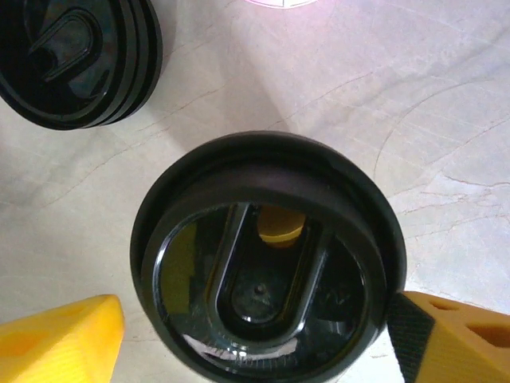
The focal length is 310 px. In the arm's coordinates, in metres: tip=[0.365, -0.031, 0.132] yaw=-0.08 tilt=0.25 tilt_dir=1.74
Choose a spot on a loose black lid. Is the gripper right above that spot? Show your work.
Loose black lid: pixel (76, 60)
Going straight down, the gripper lands at: (256, 310)
Error right in the image: about -0.099 m
Error up in the image: about 0.089 m
Image right, in the arm's axes = (cos(yaw), sin(yaw)) = (cos(-0.08), sin(-0.08)) = (0.997, -0.080)
Image up, in the arm's axes = (-sin(yaw), cos(yaw)) = (0.080, 0.997)
Move = error right * image right + error up * image up = -0.099 * (0.997, -0.080) + 0.089 * (0.080, 0.997) = (-0.092, 0.097) m
Target = tip + move = (0.365, -0.031) + (-0.092, 0.097) = (0.273, 0.066) m
Length of the move = sqrt((-0.092)^2 + 0.097^2) = 0.134 m
Lined up (within 0.02 m)? 0.134 >= 0.02, so no
